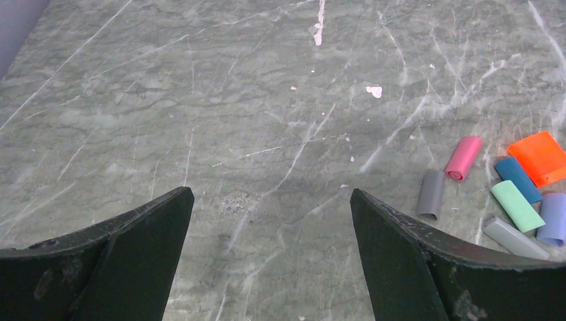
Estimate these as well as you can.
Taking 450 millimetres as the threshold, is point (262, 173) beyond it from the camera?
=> nope
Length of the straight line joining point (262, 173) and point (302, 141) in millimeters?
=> 37
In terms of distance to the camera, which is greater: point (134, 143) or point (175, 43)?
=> point (175, 43)
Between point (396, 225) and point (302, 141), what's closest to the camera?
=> point (396, 225)
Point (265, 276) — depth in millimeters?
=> 171
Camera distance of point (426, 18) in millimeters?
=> 251
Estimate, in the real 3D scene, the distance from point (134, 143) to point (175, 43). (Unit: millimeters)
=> 103
